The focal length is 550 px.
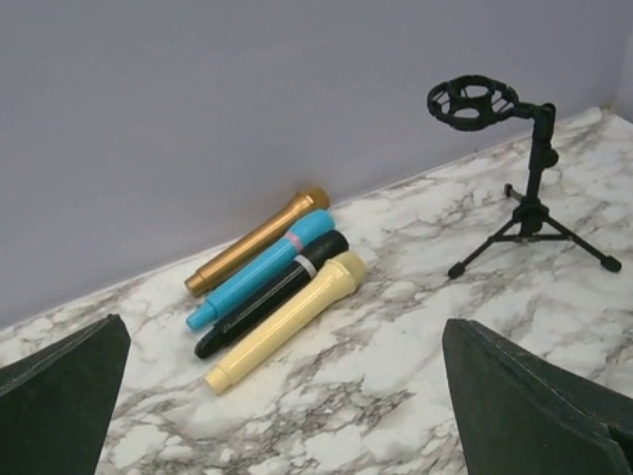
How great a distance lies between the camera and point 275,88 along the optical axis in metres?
0.68

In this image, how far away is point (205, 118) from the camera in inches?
26.26

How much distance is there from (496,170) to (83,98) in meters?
0.58

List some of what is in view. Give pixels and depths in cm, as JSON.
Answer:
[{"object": "microphones", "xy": [283, 322], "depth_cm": 61.9}]

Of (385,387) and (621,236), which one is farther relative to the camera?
(621,236)

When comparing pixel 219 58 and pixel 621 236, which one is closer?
pixel 219 58

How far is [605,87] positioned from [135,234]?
78.3 centimetres

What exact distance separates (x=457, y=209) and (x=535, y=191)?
0.14 metres

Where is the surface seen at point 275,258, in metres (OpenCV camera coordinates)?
(-0.052, 0.027, 0.692)

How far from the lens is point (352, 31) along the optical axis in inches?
26.77

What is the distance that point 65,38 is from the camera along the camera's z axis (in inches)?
21.97

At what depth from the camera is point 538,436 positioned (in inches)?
3.53

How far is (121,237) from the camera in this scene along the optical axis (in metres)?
0.71

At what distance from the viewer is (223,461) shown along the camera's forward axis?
1.750 ft

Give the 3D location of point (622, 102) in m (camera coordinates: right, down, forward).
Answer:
(0.514, -0.225, 0.932)

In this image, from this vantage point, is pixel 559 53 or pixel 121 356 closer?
pixel 121 356

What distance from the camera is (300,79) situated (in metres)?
0.69

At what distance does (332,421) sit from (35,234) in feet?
1.38
